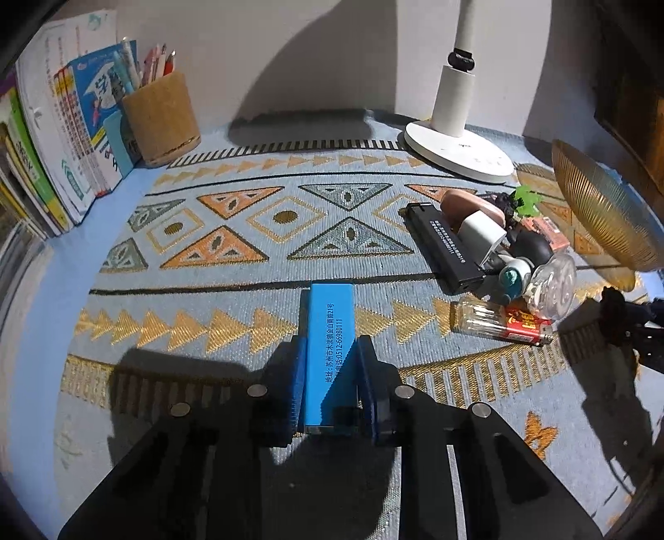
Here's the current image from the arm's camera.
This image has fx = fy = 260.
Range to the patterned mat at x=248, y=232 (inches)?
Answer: Approximately 7.1 inches.
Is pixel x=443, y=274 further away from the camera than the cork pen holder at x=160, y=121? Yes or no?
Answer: No.
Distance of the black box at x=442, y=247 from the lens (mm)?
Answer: Roughly 158 millimeters.
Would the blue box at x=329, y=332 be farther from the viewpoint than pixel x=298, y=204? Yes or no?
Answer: No.
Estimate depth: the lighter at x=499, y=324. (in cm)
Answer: 12.5 centimeters.
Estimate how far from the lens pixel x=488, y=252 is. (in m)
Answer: Its depth is about 0.150 meters.
